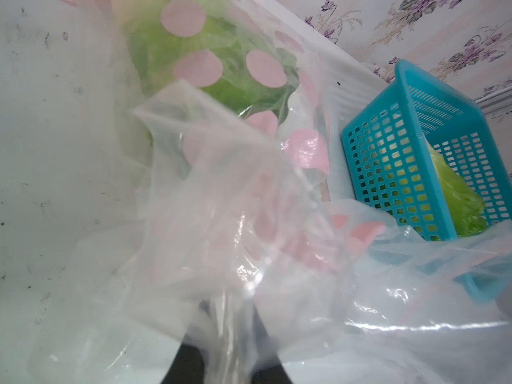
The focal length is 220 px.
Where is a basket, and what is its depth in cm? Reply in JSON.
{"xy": [379, 131], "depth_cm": 29.3}
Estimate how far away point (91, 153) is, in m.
0.170
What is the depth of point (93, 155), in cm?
17.1
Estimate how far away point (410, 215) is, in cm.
25.5
